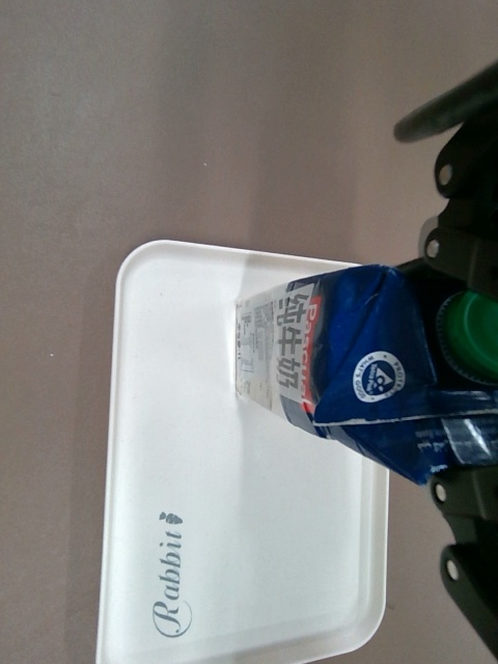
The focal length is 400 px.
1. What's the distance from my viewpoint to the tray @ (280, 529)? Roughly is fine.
305mm from the camera.
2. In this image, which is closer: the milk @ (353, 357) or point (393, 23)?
I'd say the milk @ (353, 357).
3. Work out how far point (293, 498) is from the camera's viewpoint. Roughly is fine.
Depth: 310mm.
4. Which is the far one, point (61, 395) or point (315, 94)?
That's point (315, 94).
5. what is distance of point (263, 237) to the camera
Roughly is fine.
Roughly 315mm from the viewpoint.
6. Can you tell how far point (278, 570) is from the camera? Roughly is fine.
Its depth is about 303mm.
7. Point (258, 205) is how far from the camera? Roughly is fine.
I'd say 315mm.
